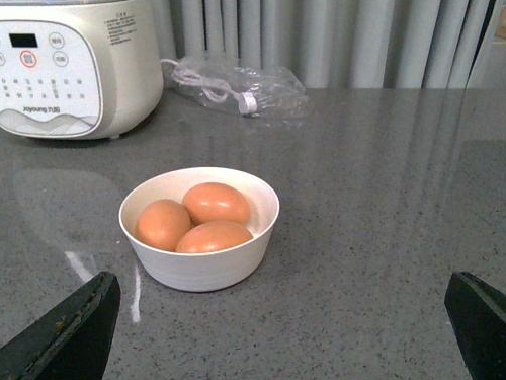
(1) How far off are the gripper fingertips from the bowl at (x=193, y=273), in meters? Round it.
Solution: 0.17
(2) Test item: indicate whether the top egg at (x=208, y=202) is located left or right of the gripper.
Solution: left
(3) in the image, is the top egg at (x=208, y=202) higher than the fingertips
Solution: yes
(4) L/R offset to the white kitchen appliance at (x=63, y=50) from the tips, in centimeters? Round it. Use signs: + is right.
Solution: -20
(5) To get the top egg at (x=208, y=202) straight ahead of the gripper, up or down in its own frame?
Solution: down
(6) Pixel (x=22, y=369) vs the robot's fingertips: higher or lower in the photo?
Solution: lower
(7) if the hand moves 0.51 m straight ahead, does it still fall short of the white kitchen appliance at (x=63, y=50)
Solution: no
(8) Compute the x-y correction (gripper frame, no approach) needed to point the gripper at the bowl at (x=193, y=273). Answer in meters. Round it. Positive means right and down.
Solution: (-0.04, 0.11)
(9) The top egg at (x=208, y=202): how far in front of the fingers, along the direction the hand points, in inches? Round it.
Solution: 8
